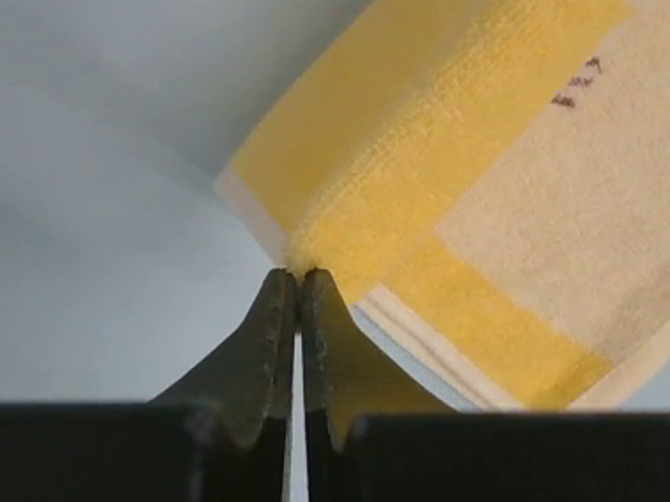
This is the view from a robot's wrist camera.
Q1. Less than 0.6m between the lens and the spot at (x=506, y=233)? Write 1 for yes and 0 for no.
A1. 1

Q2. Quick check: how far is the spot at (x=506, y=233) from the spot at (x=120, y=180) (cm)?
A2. 12.9

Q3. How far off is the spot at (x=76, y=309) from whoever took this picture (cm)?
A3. 21.6

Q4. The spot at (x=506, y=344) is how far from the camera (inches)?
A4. 10.1

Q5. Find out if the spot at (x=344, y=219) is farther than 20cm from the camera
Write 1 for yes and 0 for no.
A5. 0

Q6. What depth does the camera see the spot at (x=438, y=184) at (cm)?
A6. 16.2

